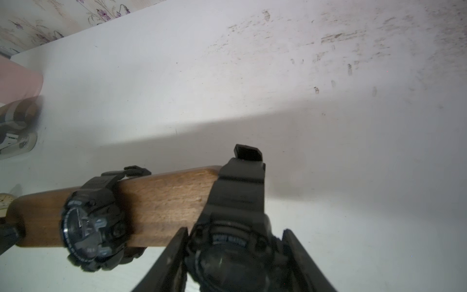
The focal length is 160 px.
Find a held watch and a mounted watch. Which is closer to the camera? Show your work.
Held watch: at (227, 260), depth ~ 6.9 cm
Mounted watch: at (93, 222), depth ~ 11.0 cm
Compare the depths: 6.9 < 11.0
Closer to the camera: held watch
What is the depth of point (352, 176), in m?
0.157
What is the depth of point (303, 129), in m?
0.181
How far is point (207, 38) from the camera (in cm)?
25.7
